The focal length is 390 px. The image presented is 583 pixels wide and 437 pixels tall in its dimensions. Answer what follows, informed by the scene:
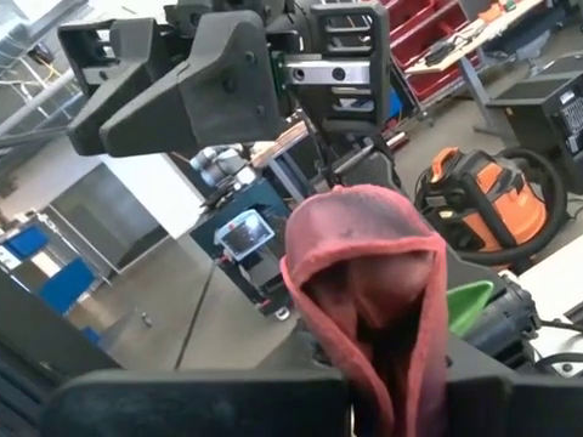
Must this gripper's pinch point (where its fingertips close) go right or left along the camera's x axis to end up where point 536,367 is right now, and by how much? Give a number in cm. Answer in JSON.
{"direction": "right", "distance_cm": 22.5}

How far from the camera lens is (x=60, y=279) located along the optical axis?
12.076 ft

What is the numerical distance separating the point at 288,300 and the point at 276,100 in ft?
8.54

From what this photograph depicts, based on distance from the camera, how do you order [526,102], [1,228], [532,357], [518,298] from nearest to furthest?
1. [518,298]
2. [532,357]
3. [526,102]
4. [1,228]

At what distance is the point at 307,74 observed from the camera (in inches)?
6.94

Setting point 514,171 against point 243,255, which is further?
point 243,255

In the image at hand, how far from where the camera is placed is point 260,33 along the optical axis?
6.40 inches

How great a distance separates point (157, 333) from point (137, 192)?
1.77 metres

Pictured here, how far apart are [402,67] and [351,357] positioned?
412.1 cm

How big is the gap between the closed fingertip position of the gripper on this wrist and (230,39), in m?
0.12

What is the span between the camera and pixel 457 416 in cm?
4.7

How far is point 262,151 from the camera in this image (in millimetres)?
2489

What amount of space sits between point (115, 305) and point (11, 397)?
502.7cm

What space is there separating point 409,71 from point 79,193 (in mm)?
3862

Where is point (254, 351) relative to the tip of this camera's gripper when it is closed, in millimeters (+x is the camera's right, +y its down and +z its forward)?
(-256, 844, 2462)

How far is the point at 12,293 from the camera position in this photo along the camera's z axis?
239.5 centimetres

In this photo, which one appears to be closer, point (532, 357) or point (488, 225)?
point (532, 357)

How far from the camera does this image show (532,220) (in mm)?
1524

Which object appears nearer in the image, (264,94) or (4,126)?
(264,94)

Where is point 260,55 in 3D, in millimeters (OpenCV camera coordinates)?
(-13, -69, 167)

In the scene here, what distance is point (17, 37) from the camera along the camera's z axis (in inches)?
130.32

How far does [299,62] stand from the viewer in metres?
0.18

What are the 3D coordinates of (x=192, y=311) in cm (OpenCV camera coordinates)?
(-93.6, 88.7, 382.7)

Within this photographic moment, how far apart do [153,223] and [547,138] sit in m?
4.24

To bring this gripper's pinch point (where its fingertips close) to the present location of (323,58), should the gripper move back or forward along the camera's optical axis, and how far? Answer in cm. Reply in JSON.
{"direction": "forward", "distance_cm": 6.9}

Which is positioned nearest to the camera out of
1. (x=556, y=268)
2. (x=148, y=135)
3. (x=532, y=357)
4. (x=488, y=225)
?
(x=148, y=135)

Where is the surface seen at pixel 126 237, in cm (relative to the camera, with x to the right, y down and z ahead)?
(-195.8, 22.7, 486.6)
